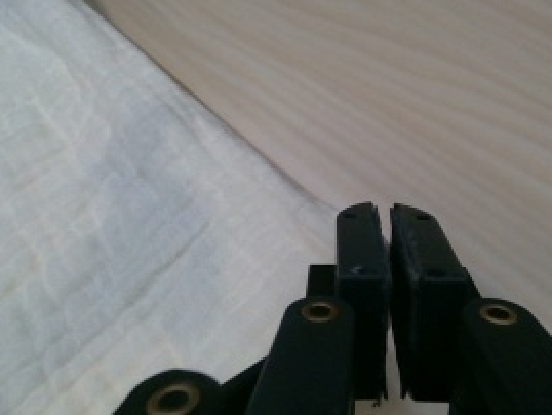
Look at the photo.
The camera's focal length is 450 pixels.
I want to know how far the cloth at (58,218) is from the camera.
16.8 cm
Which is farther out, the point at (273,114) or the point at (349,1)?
the point at (349,1)
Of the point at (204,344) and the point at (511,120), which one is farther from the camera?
the point at (511,120)
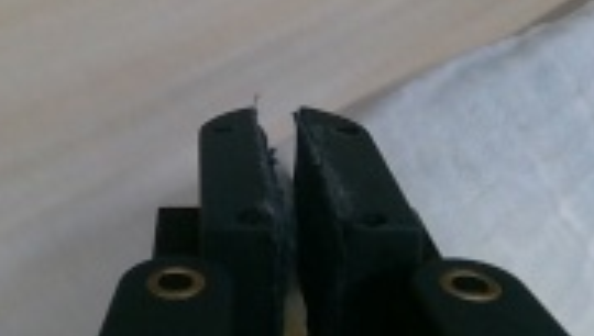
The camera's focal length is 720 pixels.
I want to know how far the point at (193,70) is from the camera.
15.7 cm
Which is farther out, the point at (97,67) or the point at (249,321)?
the point at (97,67)
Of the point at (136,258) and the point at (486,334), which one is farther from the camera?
the point at (136,258)
